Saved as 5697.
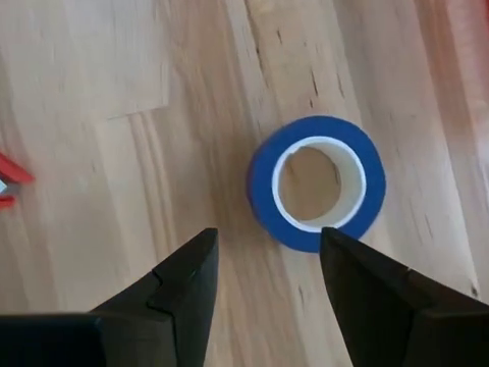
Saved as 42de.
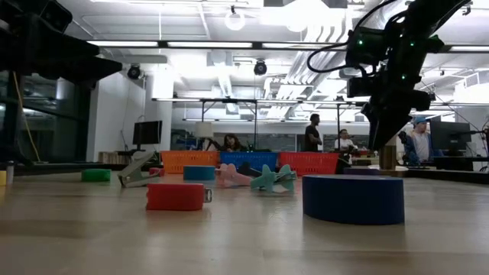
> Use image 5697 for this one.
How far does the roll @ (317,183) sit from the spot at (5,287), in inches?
6.3 in.
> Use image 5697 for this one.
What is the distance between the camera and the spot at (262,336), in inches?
6.6 in.
